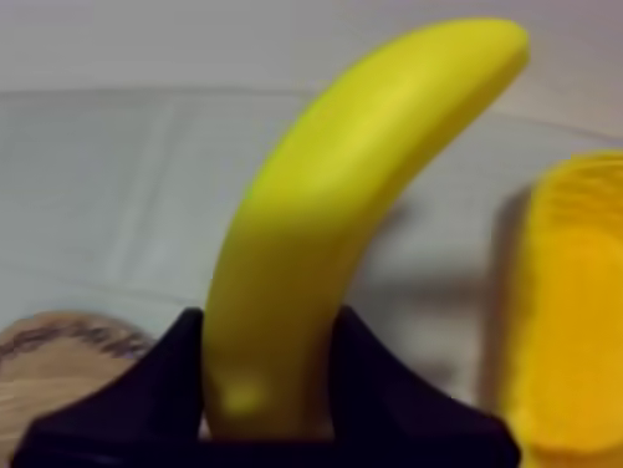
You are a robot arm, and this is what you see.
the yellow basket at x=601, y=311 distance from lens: 33.5 cm
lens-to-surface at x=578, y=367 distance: 32.3 cm
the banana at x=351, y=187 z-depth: 10.5 cm
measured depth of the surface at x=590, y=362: 32.2 cm
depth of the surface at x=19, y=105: 48.6 cm
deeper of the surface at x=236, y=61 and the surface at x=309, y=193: the surface at x=236, y=61
